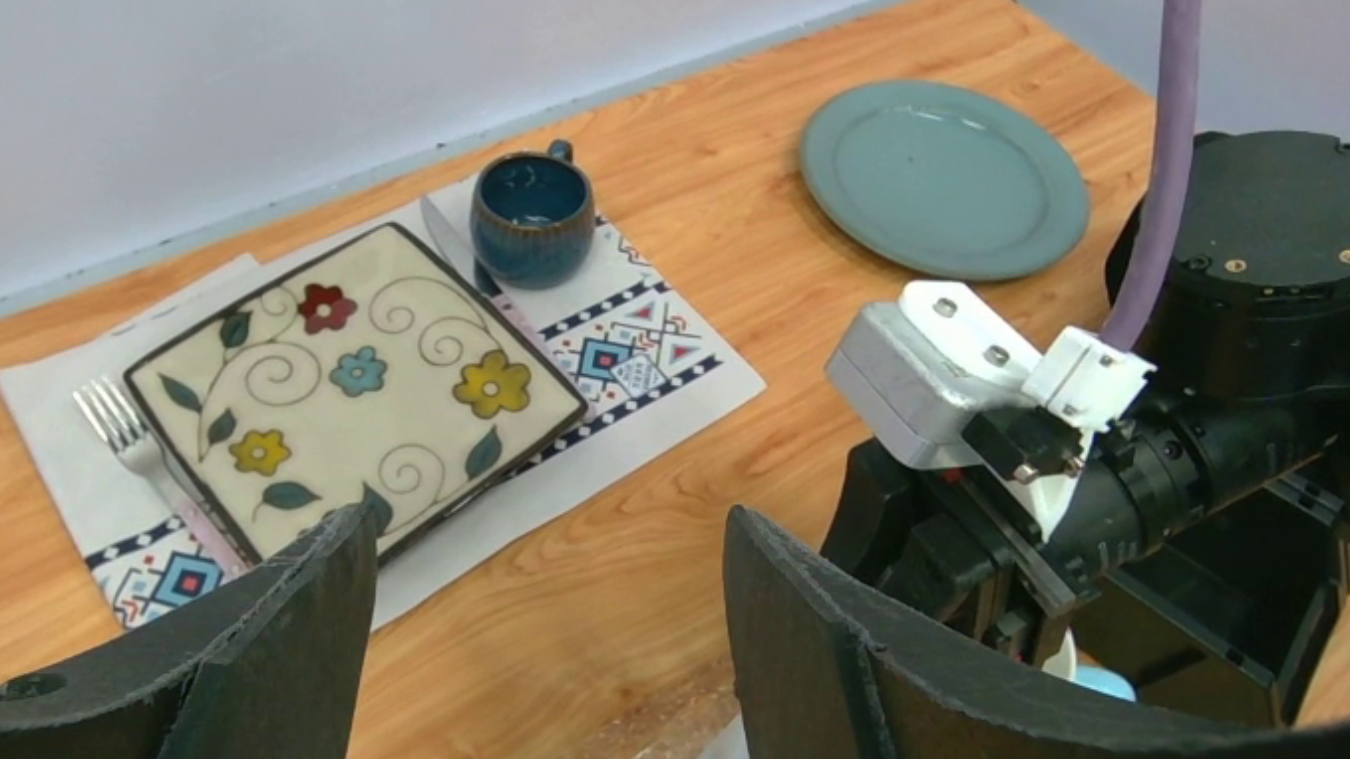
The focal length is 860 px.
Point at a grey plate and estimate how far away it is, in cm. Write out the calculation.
Position in the image: (941, 179)
Opposite edges: (809, 126), (1080, 234)
Apparent span = √((1080 - 809)² + (234 - 126)²) = 292 px
Actual span ≈ 21.8 cm
Distance from the camera = focal length × actual span / apparent span = 860 × 21.8 / 292 = 64.2 cm
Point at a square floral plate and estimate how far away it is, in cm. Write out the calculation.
Position in the image: (356, 392)
Opposite edges: (204, 499), (487, 304)
Apparent span = √((487 - 204)² + (499 - 304)²) = 344 px
Actual span ≈ 21.4 cm
Distance from the camera = focal length × actual span / apparent span = 860 × 21.4 / 344 = 53.5 cm
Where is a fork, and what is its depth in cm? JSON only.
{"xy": [104, 404], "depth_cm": 53.3}
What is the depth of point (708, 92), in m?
0.738
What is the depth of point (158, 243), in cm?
63.5
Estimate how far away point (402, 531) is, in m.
0.484
